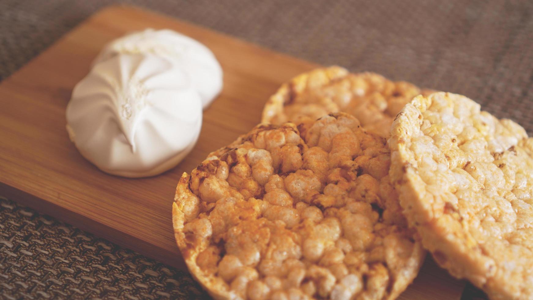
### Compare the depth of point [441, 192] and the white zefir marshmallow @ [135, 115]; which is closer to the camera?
point [441, 192]

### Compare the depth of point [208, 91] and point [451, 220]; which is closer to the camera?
point [451, 220]

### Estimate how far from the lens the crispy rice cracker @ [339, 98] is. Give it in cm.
32.3

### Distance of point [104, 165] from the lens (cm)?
29.5

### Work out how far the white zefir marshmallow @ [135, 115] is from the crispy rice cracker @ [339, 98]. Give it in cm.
9.1

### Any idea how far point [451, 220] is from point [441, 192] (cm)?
1.1

